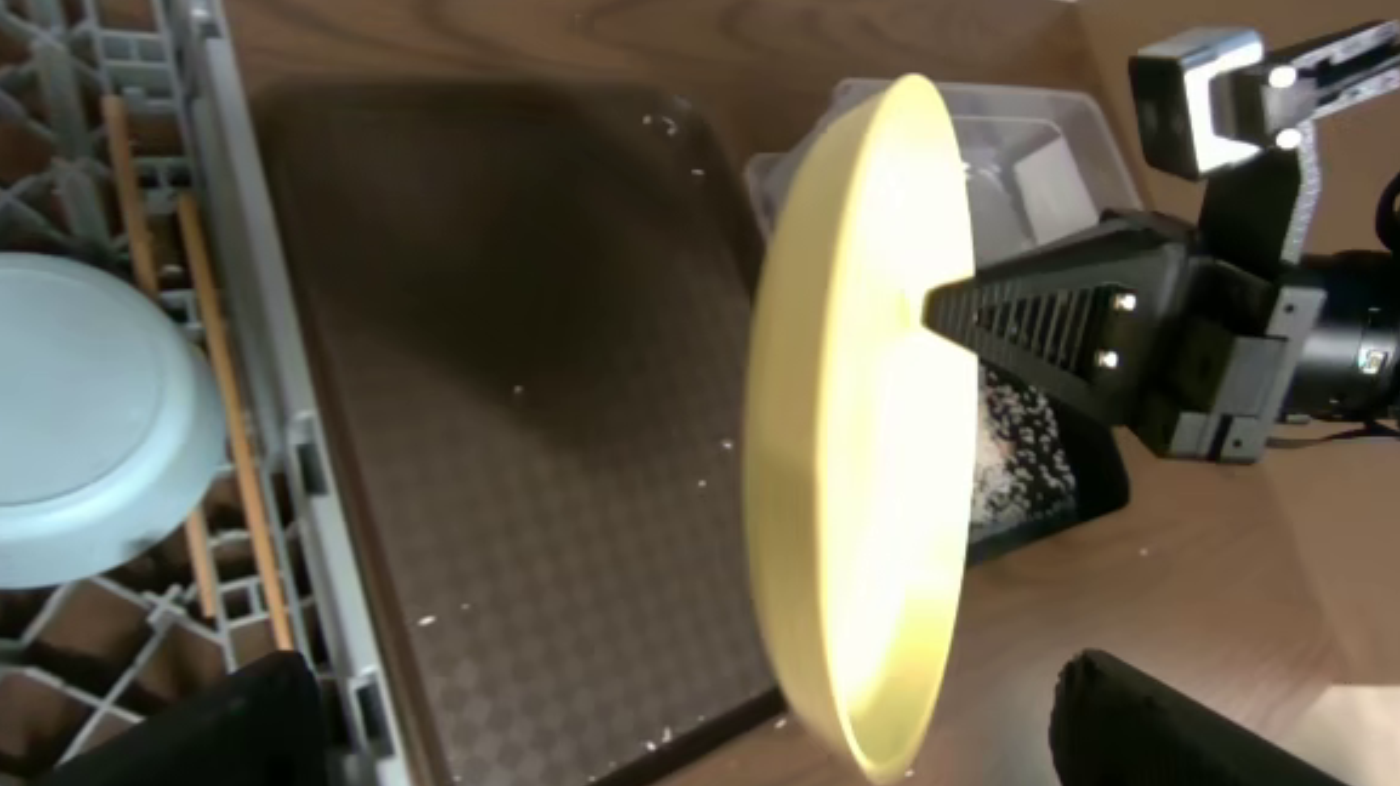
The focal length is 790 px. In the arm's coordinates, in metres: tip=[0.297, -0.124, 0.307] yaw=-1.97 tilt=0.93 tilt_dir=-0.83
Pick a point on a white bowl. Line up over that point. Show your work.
White bowl: pixel (59, 413)
Going straight down, the gripper lands at: (355, 699)
Gap right in the picture ~ -0.106 m
Gap up in the picture ~ 0.084 m
Picture right, in the arm's axes = (cos(yaw), sin(yaw)) = (cos(-1.97), sin(-1.97)) = (-0.389, -0.921)
Picture up, in the arm's axes = (-sin(yaw), cos(yaw)) = (0.921, -0.389)
Move = gap right * picture right + gap up * picture up = -0.106 * (-0.389, -0.921) + 0.084 * (0.921, -0.389) = (0.119, 0.065) m
Target = tip + move = (0.297, -0.124) + (0.119, 0.065) = (0.416, -0.059) m
Length of the move = sqrt(0.119**2 + 0.065**2) = 0.136 m
Lined up before the move (within 0.02 m)? 0.136 >= 0.02, so no
